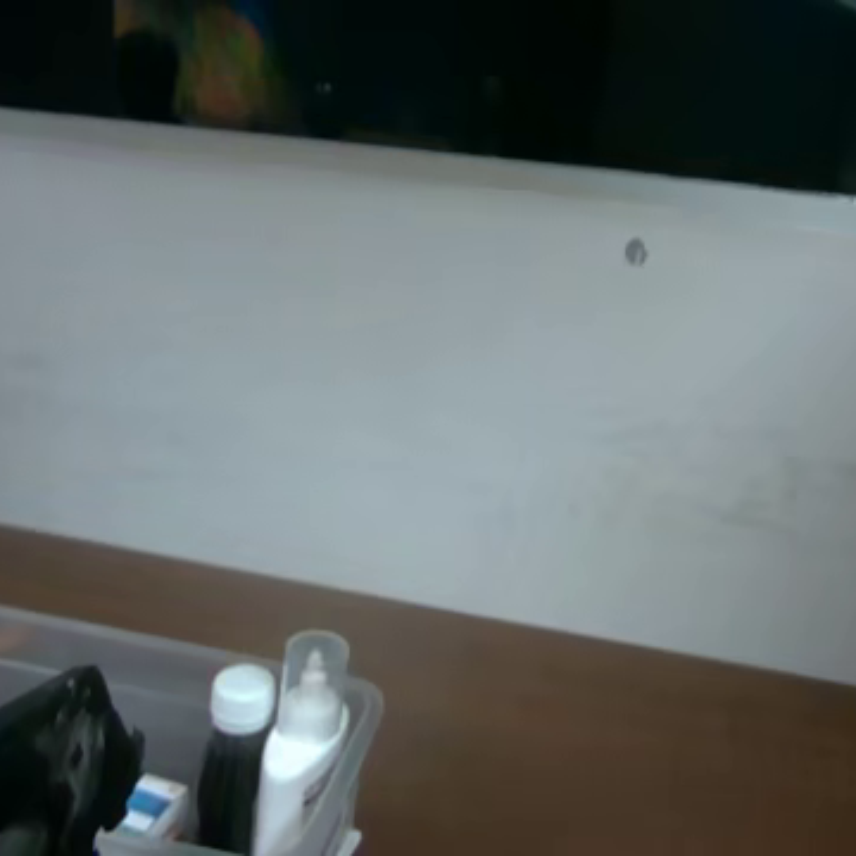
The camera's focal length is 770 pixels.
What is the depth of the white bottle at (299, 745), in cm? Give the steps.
Actual size ≈ 3.6 cm
Endpoints: (266, 738), (338, 754)
Size in the image = √((338 − 266)² + (754 − 738)²) = 74 px
Distance = focal length × actual size / size in the image = 770 × 3.6 / 74 = 37.5 cm
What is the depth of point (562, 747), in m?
0.54
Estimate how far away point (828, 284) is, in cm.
57.9
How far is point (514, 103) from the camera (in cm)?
59.8
